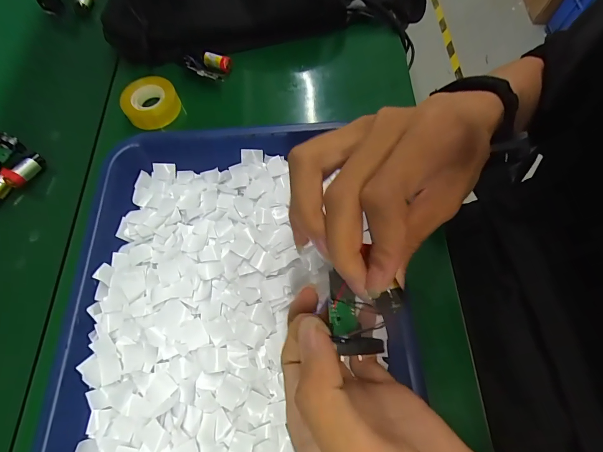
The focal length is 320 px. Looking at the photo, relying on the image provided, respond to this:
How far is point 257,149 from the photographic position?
30.4 cm

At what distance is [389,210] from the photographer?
0.436 ft

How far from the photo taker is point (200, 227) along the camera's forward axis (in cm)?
26.9

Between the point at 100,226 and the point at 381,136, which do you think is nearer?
the point at 381,136

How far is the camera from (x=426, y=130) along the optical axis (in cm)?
13.8

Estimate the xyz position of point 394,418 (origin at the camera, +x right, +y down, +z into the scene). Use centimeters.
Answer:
(4.4, 9.1, 15.3)

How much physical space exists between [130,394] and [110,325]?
0.169ft

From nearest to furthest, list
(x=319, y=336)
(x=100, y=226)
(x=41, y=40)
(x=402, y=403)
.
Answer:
(x=319, y=336) < (x=402, y=403) < (x=100, y=226) < (x=41, y=40)

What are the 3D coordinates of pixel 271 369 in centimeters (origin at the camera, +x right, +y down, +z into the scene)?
(-2.2, 10.4, 23.5)

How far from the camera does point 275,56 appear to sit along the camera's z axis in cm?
41.2

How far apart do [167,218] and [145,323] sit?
9.2 cm

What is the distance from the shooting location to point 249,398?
0.23m

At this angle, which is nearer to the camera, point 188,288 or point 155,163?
point 188,288

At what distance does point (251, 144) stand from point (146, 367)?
0.20m

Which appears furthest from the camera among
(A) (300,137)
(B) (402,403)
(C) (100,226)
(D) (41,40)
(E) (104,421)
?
(D) (41,40)

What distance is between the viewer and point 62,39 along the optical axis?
1.425 feet

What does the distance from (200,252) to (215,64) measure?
0.24 meters

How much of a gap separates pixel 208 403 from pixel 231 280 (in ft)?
0.29

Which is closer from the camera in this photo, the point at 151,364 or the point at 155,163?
the point at 151,364

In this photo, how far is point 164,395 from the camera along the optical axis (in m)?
0.23

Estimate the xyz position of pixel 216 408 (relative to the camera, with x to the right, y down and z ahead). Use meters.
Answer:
(-0.060, 0.128, 0.227)

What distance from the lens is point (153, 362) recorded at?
235mm

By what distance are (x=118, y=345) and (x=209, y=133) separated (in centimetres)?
19.0
